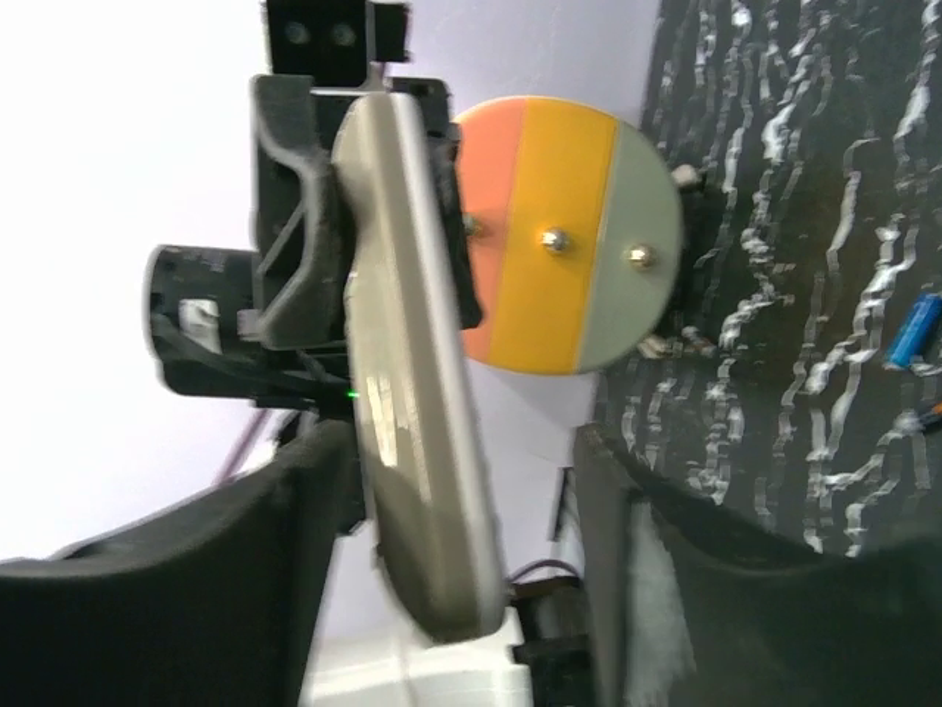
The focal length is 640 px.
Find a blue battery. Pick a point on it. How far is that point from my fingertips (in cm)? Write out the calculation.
Where the fingertips would meet: at (457, 435), depth ~ 14.9 cm
Blue battery: at (913, 338), depth ~ 33.2 cm
Forward = object depth - fingertip depth = 33.2 - 14.9 = 18.3 cm
Right of the fingertips ~ 22.9 cm
Down from the fingertips ~ -2.9 cm
Distance = sqrt(forward**2 + right**2 + down**2) = sqrt(18.3**2 + 22.9**2 + (-2.9)**2) = 29.5 cm
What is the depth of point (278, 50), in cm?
25.0
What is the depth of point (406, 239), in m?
0.140
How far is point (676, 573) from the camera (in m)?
0.069
